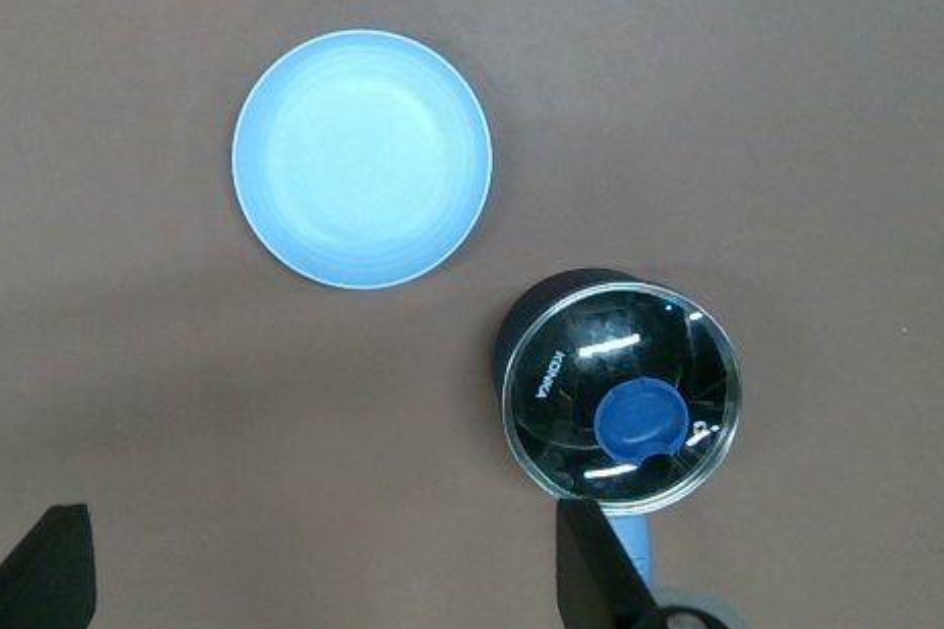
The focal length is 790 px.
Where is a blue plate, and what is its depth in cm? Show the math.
Pixel: (363, 159)
Endpoints: (270, 67), (454, 251)
Apparent size = √((454 - 270)² + (251 - 67)²) = 260 px
Real size ≈ 20.1 cm
Depth = focal length · real size / apparent size = 790 · 20.1 / 260 = 61.1 cm
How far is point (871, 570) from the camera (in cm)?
66.4
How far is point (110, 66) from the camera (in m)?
0.63
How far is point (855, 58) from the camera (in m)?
0.62
